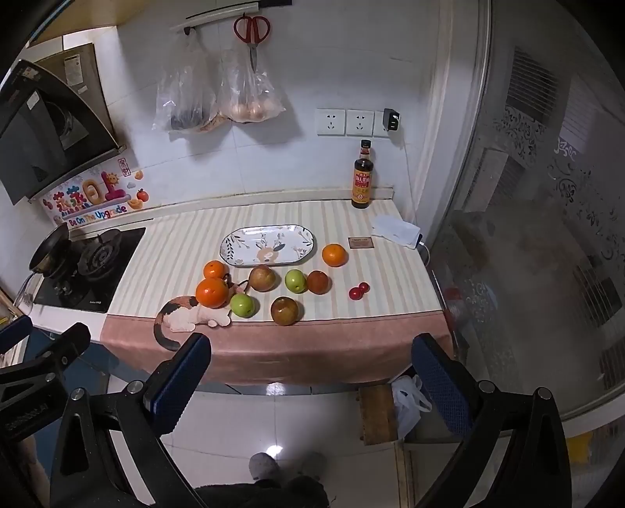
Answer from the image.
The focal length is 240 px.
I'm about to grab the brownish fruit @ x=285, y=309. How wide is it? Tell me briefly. The brownish fruit @ x=285, y=309 is approximately 0.063 meters in width.
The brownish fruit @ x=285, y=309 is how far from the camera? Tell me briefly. Looking through the camera, the brownish fruit @ x=285, y=309 is about 0.522 meters away.
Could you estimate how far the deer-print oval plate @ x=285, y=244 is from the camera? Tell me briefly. The deer-print oval plate @ x=285, y=244 is at a depth of 0.717 meters.
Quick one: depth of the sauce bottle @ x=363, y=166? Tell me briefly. In this image, the depth of the sauce bottle @ x=363, y=166 is roughly 0.713 meters.
